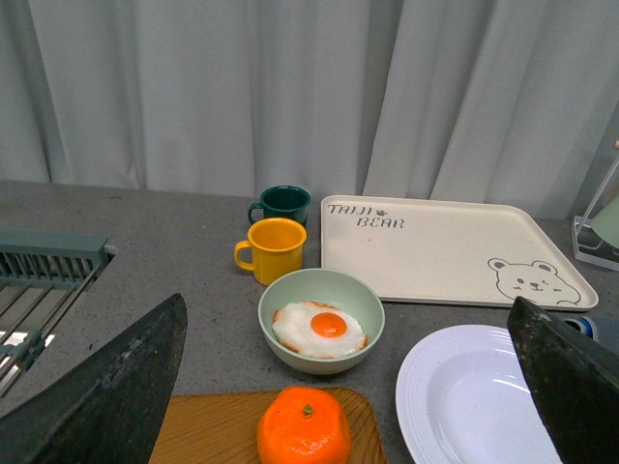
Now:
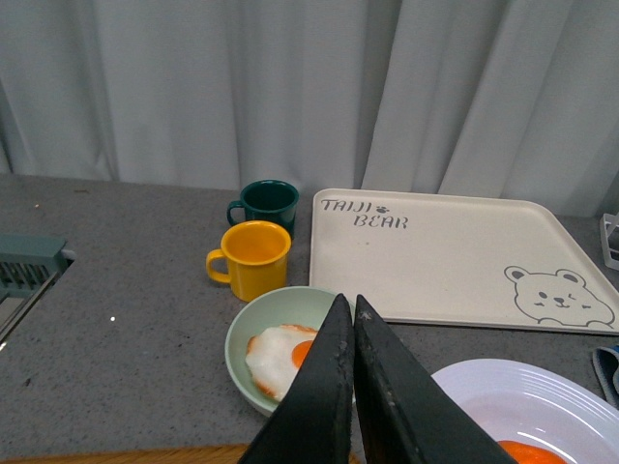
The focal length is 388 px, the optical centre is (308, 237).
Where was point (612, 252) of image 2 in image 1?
[580, 247]
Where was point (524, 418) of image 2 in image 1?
[502, 371]
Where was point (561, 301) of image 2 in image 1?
[536, 285]
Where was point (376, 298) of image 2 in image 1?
[378, 282]
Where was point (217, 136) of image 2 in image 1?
[236, 149]
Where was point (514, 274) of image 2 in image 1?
[496, 264]
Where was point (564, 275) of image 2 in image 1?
[539, 266]
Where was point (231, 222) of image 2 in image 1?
[251, 221]
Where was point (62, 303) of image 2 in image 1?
[110, 287]
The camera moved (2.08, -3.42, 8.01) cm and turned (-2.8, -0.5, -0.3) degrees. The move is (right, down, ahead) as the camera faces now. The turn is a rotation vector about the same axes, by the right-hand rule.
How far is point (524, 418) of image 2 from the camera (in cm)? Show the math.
Match in image 1: (502, 371)
Lens distortion: small
Corrected for the turn = (502, 371) rotated by (2.8, 0.5, 0.3) degrees = (503, 352)
Shift in y = 352 - 418 = -66 px
Pixels from centre = 352 - 237 = 115 px
Depth = (focal length × move down - pixels from centre × move ahead) / shift = (388 × (-3.42) - 115 × 8.01) / (-66) = (-1326.96 - 921.15) / (-66) = -2248.11 / (-66) = 34.1 cm
